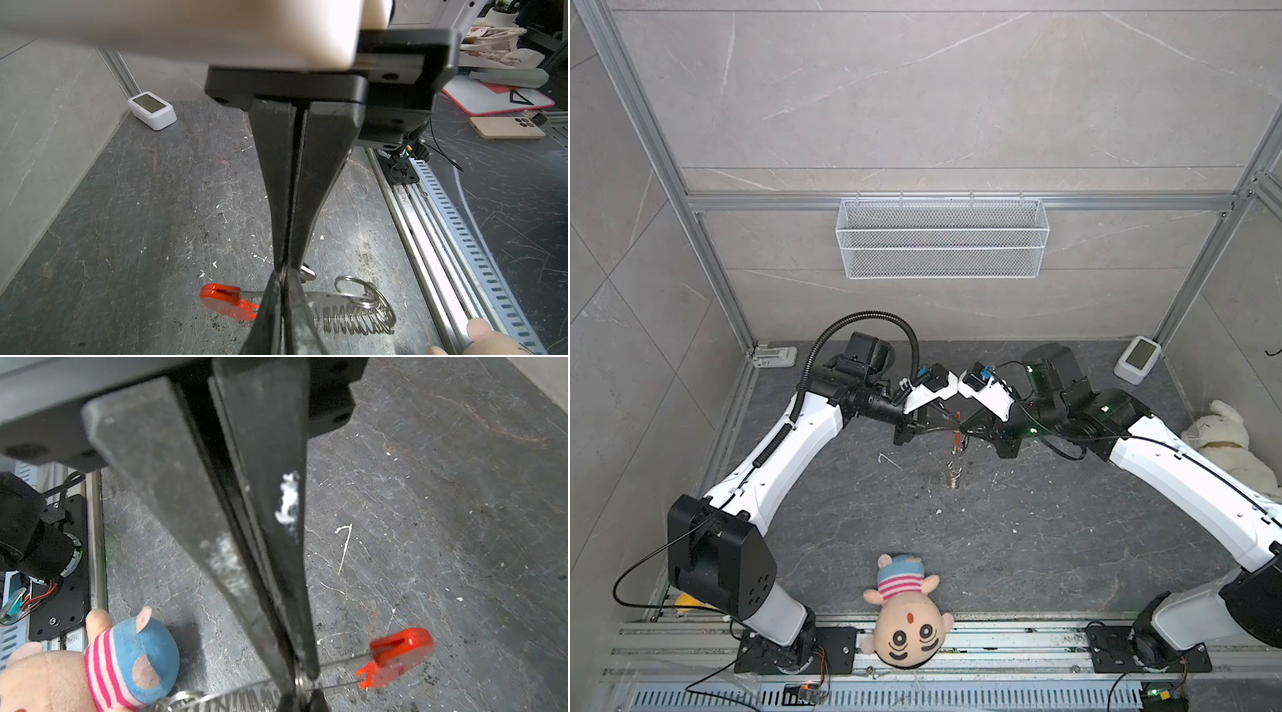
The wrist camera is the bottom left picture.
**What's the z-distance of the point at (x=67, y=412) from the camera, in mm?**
The point at (x=67, y=412) sits about 68 mm away.

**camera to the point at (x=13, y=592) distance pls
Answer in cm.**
Close to 44.3 cm.

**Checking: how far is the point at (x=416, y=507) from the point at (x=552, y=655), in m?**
It's about 0.211 m.

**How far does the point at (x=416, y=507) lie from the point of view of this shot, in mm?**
Maybe 409 mm.

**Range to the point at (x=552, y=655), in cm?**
I'd say 31.1 cm.

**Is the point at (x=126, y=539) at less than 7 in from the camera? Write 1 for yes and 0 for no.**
0

